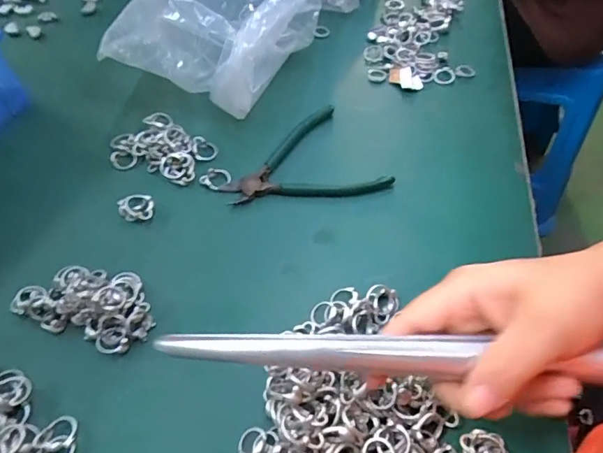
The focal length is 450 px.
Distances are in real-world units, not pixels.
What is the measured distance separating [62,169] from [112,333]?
0.621ft

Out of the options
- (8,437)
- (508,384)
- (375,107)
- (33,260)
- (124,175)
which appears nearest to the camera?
(508,384)

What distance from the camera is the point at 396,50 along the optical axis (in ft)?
1.712

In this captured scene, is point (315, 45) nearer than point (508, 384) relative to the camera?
No

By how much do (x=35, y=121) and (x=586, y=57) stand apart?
3.090ft

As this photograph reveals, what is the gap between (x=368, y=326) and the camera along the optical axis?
33.1 cm

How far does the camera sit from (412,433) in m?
0.275

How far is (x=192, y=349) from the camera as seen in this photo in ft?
0.725

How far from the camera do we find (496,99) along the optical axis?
0.468m

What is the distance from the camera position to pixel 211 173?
0.425 m

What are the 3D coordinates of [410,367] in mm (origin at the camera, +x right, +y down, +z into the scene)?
(56, 72, 231)

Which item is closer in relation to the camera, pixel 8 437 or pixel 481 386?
pixel 481 386

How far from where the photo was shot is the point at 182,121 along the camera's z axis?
0.491 metres

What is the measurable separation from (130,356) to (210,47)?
28.8 cm

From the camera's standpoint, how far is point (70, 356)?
32.7 centimetres

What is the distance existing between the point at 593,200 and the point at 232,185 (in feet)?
4.034

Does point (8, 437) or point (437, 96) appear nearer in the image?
point (8, 437)

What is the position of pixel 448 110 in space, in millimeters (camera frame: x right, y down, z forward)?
(153, -121, 469)

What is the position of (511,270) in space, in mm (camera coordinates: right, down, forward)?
(112, 24, 241)

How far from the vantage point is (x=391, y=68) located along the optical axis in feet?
1.667

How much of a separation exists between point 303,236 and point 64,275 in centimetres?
19.7

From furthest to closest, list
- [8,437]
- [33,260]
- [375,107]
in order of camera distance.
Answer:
[375,107], [33,260], [8,437]

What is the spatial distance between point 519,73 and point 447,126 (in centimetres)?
53.2
